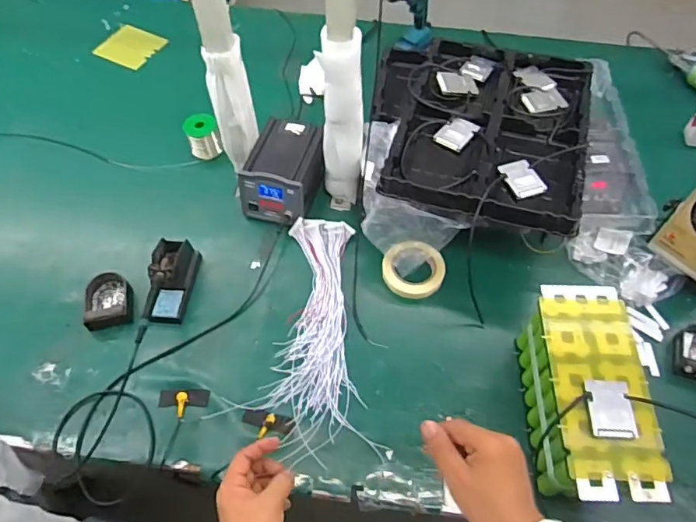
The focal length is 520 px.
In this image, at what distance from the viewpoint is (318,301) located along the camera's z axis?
0.933 metres

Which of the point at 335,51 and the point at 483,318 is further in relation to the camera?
the point at 483,318

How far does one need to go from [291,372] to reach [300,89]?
699mm

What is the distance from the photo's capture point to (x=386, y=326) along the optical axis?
0.930 metres

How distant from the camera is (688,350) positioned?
887 millimetres

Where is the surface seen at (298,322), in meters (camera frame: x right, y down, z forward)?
(-0.086, 0.108, 0.919)

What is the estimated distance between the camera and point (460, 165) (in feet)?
3.096

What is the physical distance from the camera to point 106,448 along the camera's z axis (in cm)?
81.1

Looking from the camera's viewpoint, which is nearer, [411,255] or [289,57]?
[411,255]

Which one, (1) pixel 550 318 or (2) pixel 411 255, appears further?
(2) pixel 411 255

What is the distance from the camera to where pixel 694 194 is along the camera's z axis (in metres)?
0.858

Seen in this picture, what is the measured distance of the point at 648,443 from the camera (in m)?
0.675

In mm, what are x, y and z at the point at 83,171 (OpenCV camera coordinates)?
(-585, -197, 1190)

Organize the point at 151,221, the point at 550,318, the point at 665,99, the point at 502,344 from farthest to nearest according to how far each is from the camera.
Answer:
the point at 665,99, the point at 151,221, the point at 502,344, the point at 550,318

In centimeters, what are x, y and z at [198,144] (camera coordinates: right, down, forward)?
(-31.3, -24.5, 112.2)

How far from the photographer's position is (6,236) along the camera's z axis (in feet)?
3.567

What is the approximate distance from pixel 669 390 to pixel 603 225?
310 mm

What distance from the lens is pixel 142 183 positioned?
115.9 centimetres

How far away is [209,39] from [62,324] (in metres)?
0.538

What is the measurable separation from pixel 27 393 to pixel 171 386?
0.226 m

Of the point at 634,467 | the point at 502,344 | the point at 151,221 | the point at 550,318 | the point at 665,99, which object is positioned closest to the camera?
the point at 634,467

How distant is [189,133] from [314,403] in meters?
0.623

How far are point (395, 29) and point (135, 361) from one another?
3.186ft
